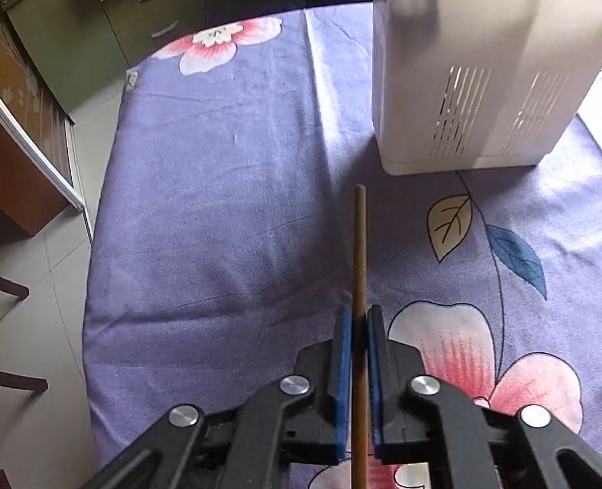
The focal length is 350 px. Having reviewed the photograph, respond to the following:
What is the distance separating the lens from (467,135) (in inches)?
7.62

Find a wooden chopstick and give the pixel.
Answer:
(359, 244)

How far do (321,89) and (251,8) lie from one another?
1723 mm

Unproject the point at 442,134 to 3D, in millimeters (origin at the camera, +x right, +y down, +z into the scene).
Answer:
(84, -67, 194)

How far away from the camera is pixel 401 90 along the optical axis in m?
0.164

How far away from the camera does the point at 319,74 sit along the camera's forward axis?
11.54 inches

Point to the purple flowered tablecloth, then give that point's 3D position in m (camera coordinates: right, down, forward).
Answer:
(222,198), at (-0.056, -0.032, 0.247)

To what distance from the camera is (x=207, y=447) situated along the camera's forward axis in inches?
2.66

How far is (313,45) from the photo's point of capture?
31.8cm

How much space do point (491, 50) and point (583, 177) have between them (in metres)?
0.162

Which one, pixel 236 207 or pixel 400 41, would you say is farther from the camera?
pixel 236 207

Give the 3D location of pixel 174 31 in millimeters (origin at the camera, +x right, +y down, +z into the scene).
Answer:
(-668, -1028, 1443)

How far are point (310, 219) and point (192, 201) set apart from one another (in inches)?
3.54

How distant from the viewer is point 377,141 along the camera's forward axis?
0.232m

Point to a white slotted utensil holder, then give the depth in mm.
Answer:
(481, 72), 147 mm

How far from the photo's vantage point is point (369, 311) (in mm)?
116

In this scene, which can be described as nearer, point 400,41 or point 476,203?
point 400,41

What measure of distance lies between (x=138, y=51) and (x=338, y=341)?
1.832 metres

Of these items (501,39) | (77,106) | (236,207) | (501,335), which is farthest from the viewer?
(77,106)

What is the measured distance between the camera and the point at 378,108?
0.673ft
